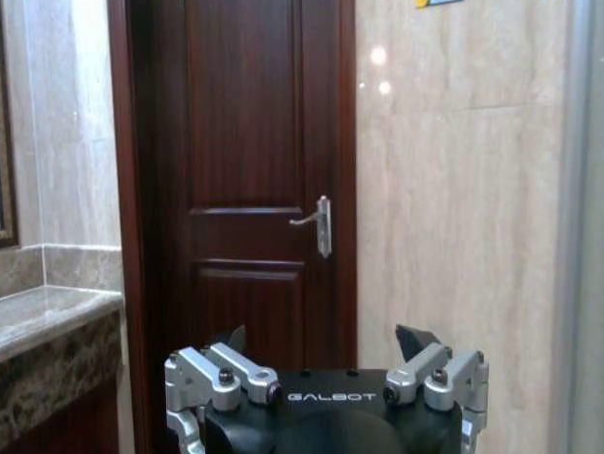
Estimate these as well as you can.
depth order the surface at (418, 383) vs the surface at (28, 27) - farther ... the surface at (28, 27)
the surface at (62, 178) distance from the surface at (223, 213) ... 61.9 cm
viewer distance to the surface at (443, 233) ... 86.4 cm
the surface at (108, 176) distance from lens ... 113.1 cm
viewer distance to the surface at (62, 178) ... 118.0 cm
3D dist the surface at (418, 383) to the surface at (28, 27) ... 160.5 cm
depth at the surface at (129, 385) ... 116.6 cm
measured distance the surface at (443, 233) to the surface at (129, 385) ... 114.2 cm
